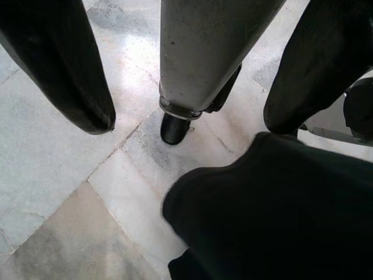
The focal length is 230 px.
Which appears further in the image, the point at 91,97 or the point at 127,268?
the point at 127,268

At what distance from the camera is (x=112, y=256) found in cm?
55.4

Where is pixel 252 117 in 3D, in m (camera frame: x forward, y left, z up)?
(0.622, -0.177, 0.074)

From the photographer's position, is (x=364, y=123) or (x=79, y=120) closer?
(x=79, y=120)

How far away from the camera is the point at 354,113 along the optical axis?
312 millimetres

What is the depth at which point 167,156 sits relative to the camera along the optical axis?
1.935 feet

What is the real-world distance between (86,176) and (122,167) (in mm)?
91

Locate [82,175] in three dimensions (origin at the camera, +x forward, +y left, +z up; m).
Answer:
(0.567, 0.259, -0.076)

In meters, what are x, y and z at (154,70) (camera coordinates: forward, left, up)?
(0.614, 0.087, 0.199)

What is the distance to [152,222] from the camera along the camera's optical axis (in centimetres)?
56.7

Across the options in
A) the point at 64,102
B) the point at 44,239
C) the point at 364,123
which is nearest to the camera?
the point at 64,102

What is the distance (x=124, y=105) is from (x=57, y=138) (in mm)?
185

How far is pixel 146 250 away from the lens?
1.833 feet

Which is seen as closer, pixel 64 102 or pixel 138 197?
pixel 64 102

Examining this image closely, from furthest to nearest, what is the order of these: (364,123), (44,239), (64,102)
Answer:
(44,239) → (364,123) → (64,102)

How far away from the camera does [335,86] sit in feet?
0.230

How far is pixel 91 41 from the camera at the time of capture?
6.9cm

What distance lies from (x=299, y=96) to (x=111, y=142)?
550 millimetres

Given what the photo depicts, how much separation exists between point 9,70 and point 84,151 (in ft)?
0.957

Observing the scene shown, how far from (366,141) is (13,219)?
0.728 metres

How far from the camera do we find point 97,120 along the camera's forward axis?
8.6 centimetres

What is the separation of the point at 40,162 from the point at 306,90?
638 millimetres

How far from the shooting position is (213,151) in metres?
0.602
